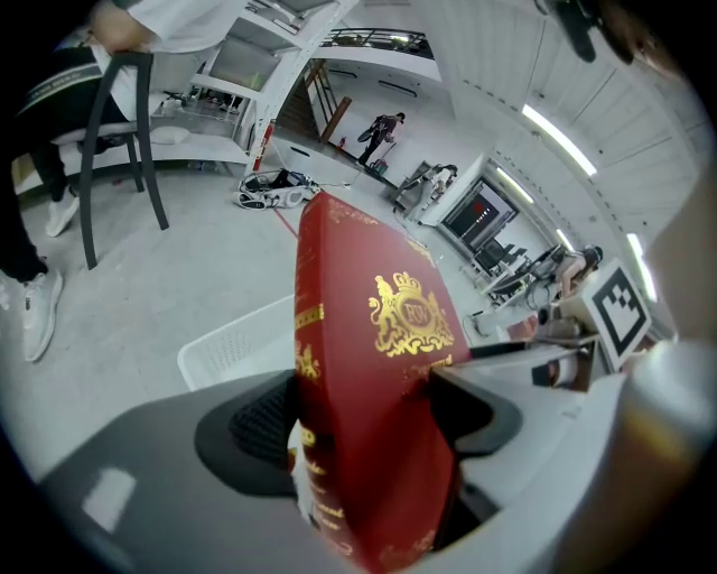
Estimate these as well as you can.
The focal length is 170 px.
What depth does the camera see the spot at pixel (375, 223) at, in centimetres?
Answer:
around 14.2 centimetres
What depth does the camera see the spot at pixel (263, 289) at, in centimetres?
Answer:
around 57.5 centimetres
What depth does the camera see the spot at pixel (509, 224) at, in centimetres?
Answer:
around 457.5 centimetres
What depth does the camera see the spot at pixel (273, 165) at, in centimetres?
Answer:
around 141.0 centimetres
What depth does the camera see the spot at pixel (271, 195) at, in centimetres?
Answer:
around 87.1 centimetres
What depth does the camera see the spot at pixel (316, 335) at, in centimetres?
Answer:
around 8.5 centimetres
